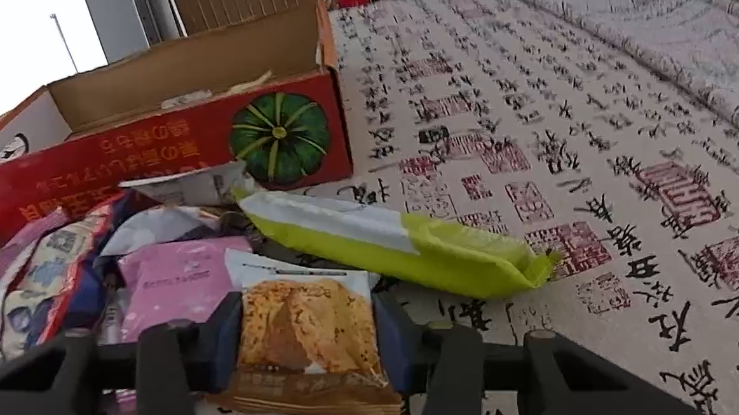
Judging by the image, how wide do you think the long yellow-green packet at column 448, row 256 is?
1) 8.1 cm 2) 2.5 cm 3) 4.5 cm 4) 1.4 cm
2) 2.5 cm
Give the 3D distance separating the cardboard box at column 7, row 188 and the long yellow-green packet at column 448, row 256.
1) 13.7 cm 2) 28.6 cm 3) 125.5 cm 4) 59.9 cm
2) 28.6 cm
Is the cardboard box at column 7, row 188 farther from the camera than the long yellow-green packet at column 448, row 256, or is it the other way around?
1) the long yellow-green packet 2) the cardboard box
2) the cardboard box
